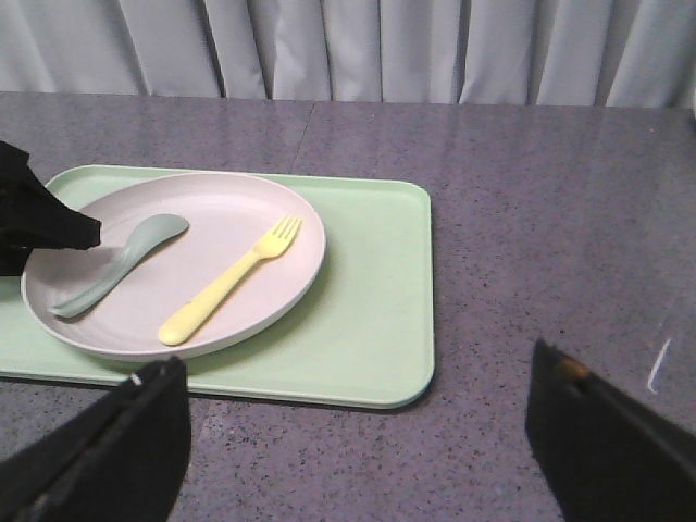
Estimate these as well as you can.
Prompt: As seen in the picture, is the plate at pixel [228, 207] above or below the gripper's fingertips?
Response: Above

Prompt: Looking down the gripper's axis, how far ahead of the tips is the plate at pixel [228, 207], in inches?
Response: ~15.3 inches

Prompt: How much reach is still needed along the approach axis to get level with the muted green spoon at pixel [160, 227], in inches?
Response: ~13.5 inches

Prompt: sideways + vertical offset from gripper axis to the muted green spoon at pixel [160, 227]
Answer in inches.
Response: 6.5 inches to the left, 3.0 inches down

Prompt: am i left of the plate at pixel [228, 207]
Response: No

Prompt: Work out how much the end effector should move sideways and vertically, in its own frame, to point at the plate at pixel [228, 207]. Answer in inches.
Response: 4.5 inches to the left, 2.7 inches down

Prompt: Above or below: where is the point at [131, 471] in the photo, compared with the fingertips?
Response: Below

